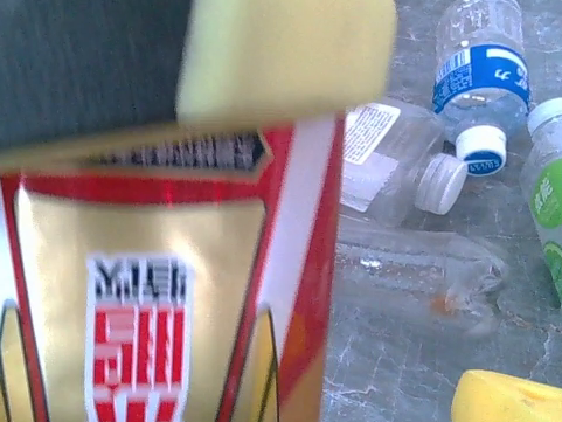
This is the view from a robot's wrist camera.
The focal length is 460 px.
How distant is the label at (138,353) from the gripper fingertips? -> Approximately 0.038 metres
